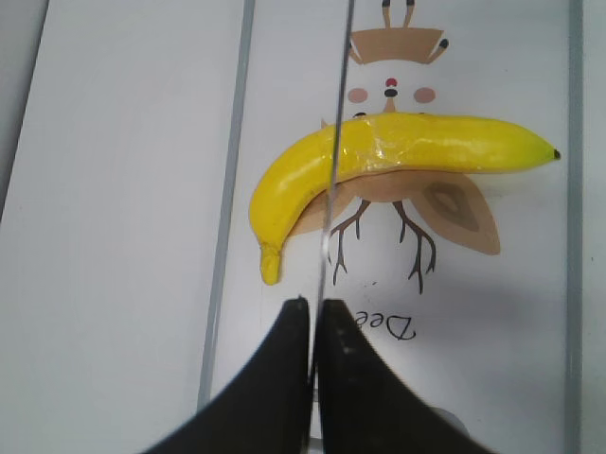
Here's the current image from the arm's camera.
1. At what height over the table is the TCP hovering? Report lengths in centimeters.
17.6 centimetres
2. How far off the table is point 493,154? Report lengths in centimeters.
3.0 centimetres
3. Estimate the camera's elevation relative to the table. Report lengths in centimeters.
29.7 centimetres
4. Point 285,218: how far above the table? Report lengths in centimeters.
2.6 centimetres
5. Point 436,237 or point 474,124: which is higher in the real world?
point 474,124
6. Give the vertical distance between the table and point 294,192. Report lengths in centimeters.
3.1 centimetres
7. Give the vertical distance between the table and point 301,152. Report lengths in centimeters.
3.5 centimetres
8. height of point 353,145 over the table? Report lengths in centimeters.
3.5 centimetres
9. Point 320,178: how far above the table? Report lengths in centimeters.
3.1 centimetres
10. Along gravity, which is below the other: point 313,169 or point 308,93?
point 308,93
